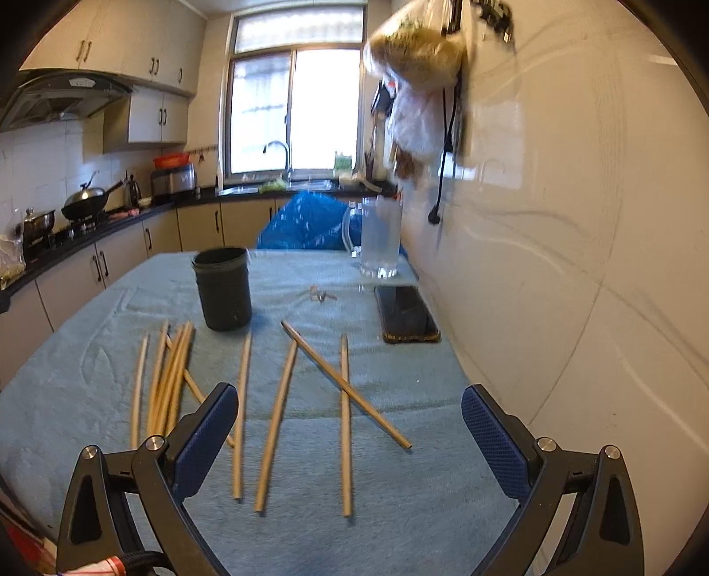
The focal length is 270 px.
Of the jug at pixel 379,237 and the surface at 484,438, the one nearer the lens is the surface at 484,438.
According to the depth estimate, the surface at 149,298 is 16.4 inches from the camera.
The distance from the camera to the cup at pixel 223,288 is 12.7 inches.
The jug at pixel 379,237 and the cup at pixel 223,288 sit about 12.3 inches from each other.
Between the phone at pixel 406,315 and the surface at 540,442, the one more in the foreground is the surface at 540,442.
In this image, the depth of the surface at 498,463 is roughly 2.7 inches.
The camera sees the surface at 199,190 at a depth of 71.6 inches.
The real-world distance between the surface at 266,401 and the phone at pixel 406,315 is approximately 9.2 inches.
